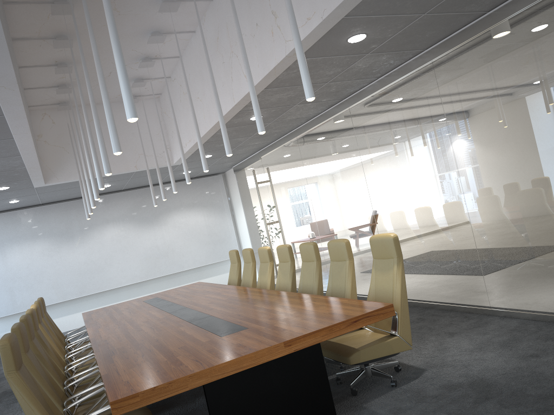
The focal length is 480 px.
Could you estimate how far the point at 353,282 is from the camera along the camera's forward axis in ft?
18.1

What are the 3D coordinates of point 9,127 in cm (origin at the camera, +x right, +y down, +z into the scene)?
(-304, -91, 545)

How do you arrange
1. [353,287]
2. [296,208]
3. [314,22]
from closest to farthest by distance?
[314,22] < [353,287] < [296,208]

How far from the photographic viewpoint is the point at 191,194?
1371 cm

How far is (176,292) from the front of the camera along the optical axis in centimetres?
894

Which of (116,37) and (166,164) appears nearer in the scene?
(116,37)

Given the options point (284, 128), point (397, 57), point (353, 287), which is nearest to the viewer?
point (353, 287)

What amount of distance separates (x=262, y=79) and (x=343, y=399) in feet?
12.1

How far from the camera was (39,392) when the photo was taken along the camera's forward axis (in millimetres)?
3752

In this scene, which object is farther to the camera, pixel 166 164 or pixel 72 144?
pixel 166 164

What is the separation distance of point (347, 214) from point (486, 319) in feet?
10.7

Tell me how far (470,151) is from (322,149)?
11.4 ft

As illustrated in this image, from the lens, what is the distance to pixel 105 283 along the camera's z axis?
12.5 meters

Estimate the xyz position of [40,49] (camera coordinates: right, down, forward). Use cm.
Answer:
(-345, -231, 701)

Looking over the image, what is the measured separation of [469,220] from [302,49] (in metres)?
3.65

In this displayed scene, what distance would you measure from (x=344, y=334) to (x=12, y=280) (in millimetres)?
9767

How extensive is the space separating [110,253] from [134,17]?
295 inches

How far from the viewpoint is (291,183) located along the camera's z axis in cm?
1043

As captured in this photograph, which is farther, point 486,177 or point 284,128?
point 284,128

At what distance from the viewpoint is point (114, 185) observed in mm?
11779

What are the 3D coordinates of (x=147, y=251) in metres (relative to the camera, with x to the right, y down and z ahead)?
(-3.52, 1.20, 13.04)

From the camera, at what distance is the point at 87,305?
12486mm

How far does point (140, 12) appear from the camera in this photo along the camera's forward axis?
21.7 feet
